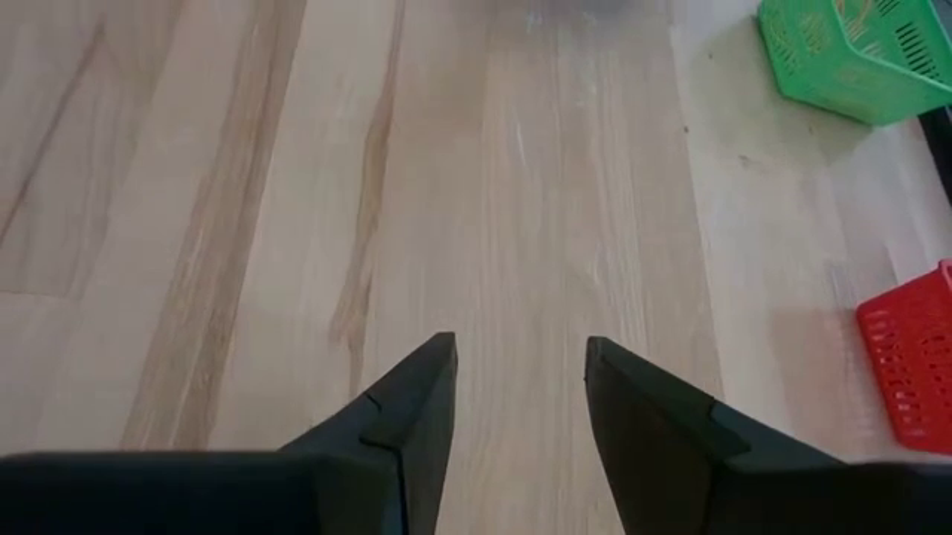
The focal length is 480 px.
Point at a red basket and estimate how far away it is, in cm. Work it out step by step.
Pixel: (903, 318)
Endpoints: (904, 284), (904, 445)
Size in the image = 445 − 284 = 161 px
Actual size ≈ 9.5 cm
Depth = focal length × actual size / size in the image = 480 × 9.5 / 161 = 28.3 cm
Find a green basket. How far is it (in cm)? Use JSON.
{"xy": [881, 34], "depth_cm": 42.0}
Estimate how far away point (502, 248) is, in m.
0.227
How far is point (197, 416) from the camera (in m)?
0.160
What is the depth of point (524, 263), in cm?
23.0
